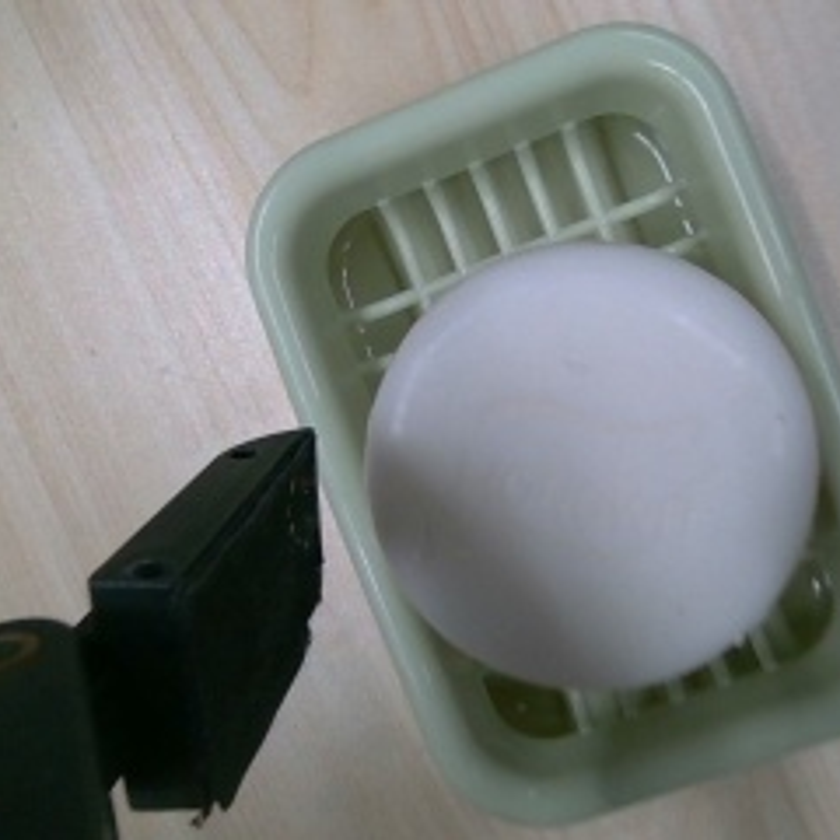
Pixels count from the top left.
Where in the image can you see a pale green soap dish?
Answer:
x=299, y=264
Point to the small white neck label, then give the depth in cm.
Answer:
I can't find the small white neck label in this picture.
